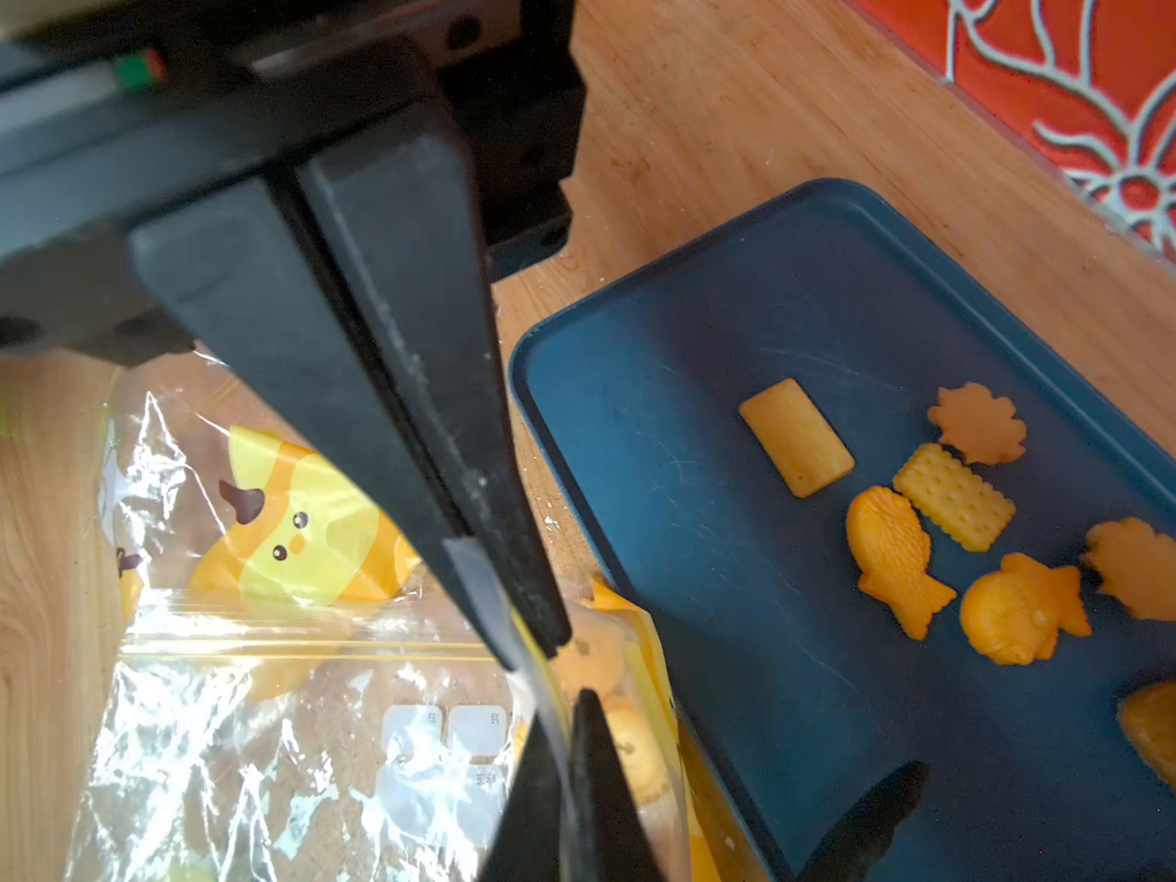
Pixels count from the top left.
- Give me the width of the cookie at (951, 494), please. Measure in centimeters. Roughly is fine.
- 3 cm.
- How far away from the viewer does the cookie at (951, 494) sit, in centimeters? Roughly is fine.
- 25 cm.
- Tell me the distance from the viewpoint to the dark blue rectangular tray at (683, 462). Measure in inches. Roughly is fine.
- 11 in.
